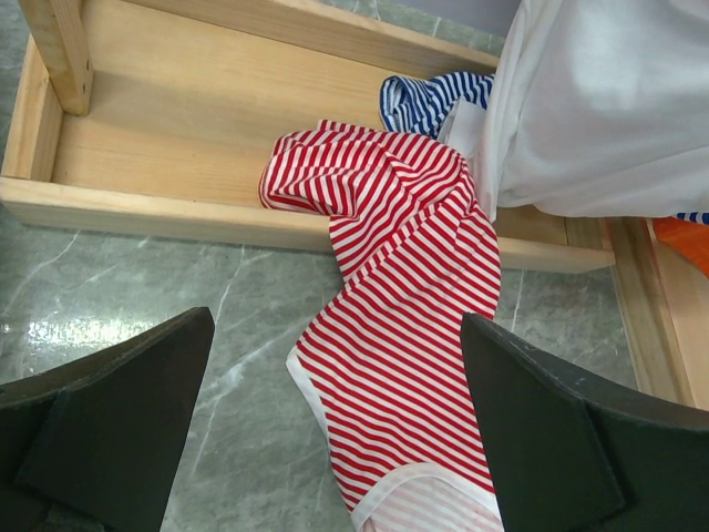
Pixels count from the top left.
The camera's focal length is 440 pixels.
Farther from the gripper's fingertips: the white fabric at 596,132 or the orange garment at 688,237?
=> the orange garment
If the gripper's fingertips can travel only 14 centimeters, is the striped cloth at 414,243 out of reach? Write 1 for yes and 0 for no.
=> 1
